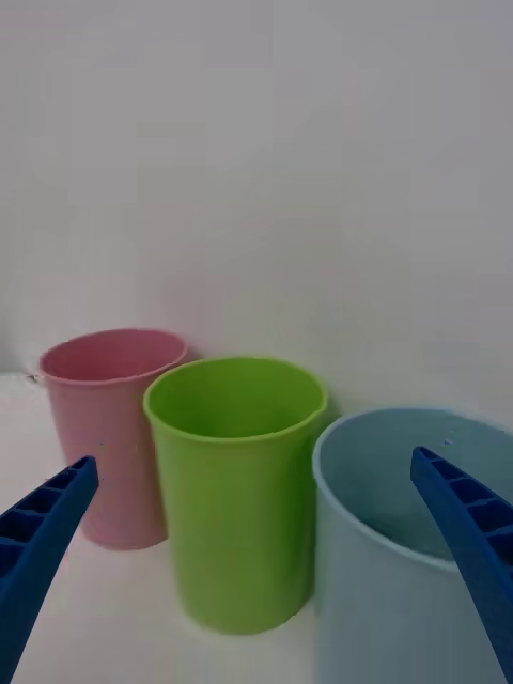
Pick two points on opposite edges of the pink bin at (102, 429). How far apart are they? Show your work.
Real size ≈ 26.4 cm
Edges: (89, 540), (121, 330)
Size in pixels = sqrt((121 - 89)^2 + (540 - 330)^2) = 212 px
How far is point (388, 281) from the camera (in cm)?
35.2
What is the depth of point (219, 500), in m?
0.339
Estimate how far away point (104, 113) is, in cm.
51.1
